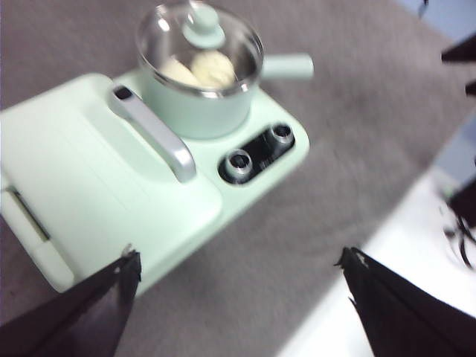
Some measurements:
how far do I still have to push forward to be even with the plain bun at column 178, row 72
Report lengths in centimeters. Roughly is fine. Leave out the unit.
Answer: 33
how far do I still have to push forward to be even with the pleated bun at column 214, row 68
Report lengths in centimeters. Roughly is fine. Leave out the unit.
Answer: 35
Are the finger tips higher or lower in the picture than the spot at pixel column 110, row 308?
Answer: higher
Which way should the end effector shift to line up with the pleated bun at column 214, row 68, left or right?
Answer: left
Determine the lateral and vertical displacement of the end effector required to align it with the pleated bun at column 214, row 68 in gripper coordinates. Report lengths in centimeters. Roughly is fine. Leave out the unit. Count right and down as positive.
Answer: -4, -5
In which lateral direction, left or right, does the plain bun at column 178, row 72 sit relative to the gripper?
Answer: left
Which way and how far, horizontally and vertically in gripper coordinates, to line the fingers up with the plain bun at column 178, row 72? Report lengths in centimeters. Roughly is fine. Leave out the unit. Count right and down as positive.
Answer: -8, -5
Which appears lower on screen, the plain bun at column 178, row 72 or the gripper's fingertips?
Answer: the gripper's fingertips
